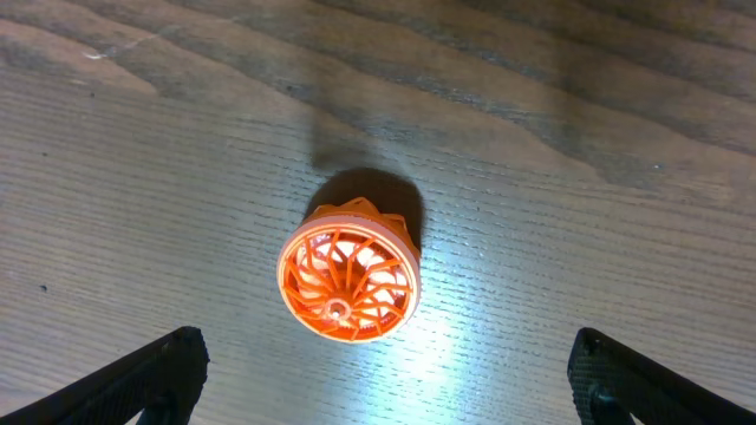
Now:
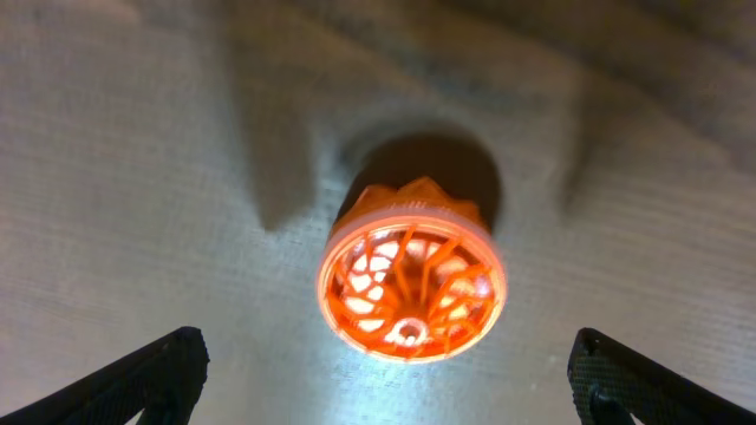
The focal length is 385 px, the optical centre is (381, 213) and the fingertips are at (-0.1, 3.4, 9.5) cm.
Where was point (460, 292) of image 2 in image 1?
[380, 280]
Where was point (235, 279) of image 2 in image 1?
[228, 281]
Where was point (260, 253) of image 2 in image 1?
[245, 260]
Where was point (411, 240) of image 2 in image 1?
[340, 240]
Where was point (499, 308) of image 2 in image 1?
[414, 295]
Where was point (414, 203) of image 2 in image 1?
[345, 214]
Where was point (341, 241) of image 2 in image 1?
[292, 242]
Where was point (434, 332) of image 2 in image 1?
[361, 312]
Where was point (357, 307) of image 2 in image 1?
[306, 295]
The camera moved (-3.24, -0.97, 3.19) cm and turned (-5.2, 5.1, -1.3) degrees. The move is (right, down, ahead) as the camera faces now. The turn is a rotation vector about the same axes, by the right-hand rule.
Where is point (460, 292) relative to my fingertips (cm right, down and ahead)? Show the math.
Match in image 1: (380, 280)
Lens distortion: small
With the camera's turn undone = (380, 280) rotated by (5.2, -5.1, 1.3) degrees = (345, 244)
Shift in x = 345 − 460 = -115 px
Pixels from centre = 345 − 381 = -36 px
Depth = (focal length × move right − pixels from centre × move ahead) / shift = (385 × (-3.24) − (-36) × 3.19) / (-115) = (-1247.4 − (-114.84)) / (-115) = -1132.56 / (-115) = 9.8 cm
Right of the camera = (x − centre x) × depth / focal length = (460 − 381) × 9.8 / 385 = 2.0 cm
Down from the camera = (y − centre y) × depth / focal length = (292 − 213) × 9.8 / 385 = 2.0 cm
From the fingertips = (right, down, depth) − fingertips = (2.0, 2.0, 9.8) − (-0.1, 3.4, 9.5) = (2.1, -1.4, 0.3) cm
Is that point where the fingertips would close? maybe
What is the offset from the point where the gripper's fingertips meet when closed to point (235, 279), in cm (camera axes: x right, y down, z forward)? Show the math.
Match in image 1: (228, 281)
Lens distortion: small
With the camera's turn undone = (228, 281) rotated by (5.2, -5.1, 1.3) degrees = (188, 243)
Shift in x = 188 − 235 = -47 px
Pixels from centre = 188 − 381 = -193 px
Depth = (focal length × move right − pixels from centre × move ahead) / shift = (385 × (-3.24) − (-193) × 3.19) / (-47) = (-1247.4 − (-615.67)) / (-47) = -631.73 / (-47) = 13.4 cm
Right of the camera = (x − centre x) × depth / focal length = (235 − 381) × 13.4 / 385 = -5.1 cm
Down from the camera = (y − centre y) × depth / focal length = (279 − 213) × 13.4 / 385 = 2.3 cm
From the fingertips = (right, down, depth) − fingertips = (-5.1, 2.3, 13.4) − (-0.1, 3.4, 9.5) = (-5.0, -1.1, 3.9) cm
Is that point where the fingertips would close? no
